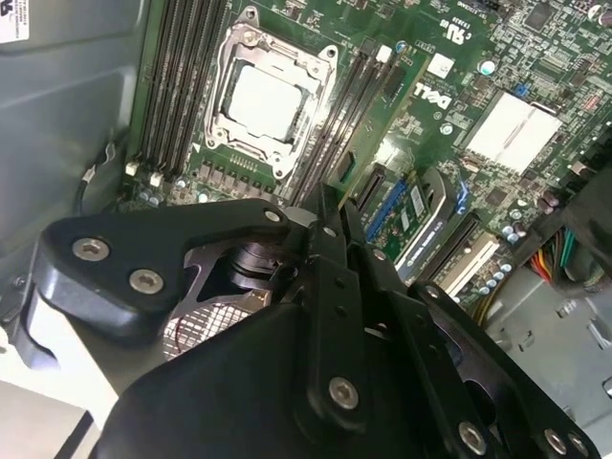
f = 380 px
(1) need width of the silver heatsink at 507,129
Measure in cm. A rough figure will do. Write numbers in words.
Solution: Four centimetres.
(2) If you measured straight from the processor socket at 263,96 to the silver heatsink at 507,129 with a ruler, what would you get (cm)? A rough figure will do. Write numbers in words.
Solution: Sixteen centimetres.
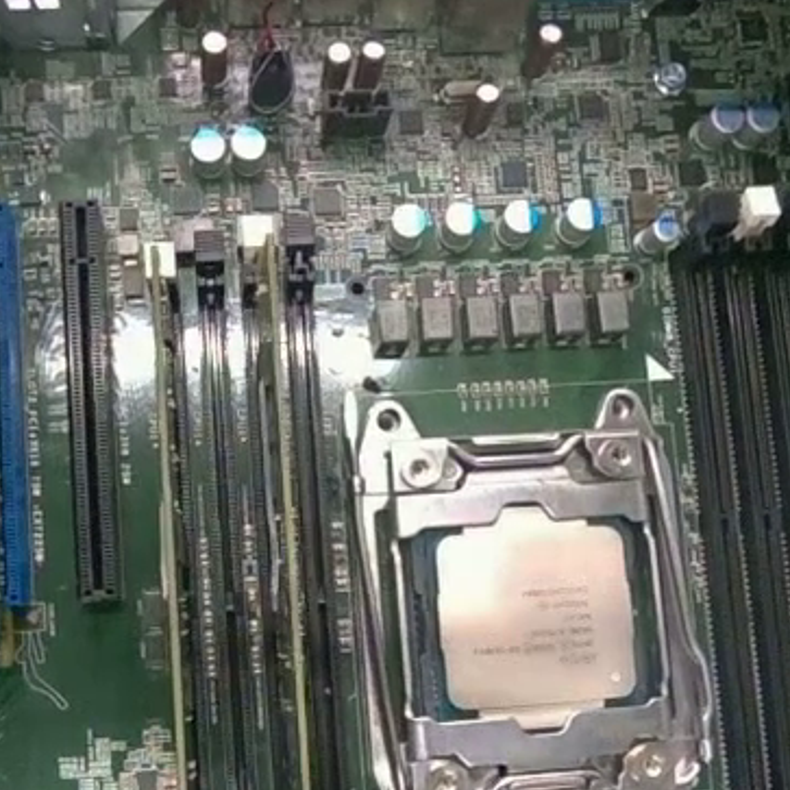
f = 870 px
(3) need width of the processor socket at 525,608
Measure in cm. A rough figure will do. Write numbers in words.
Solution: Four centimetres.
